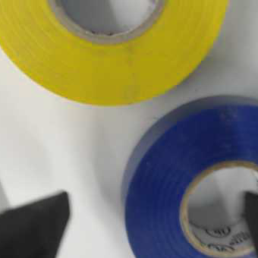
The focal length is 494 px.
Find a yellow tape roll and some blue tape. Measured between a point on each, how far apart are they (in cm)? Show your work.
Yellow tape roll: pixel (105, 72), depth ≈ 16.0 cm
Blue tape: pixel (165, 228), depth ≈ 17.8 cm
Difference in the image plane ≈ 5.6 cm
Depth difference = 17.8 - 16.0 = 1.8 cm
Distance = √(difference in the image plane² + depth difference²) = √(5.6² + 1.8²) = 5.9 cm
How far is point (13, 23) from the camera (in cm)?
15.3
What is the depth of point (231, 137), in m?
0.17
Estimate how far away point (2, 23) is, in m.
0.15
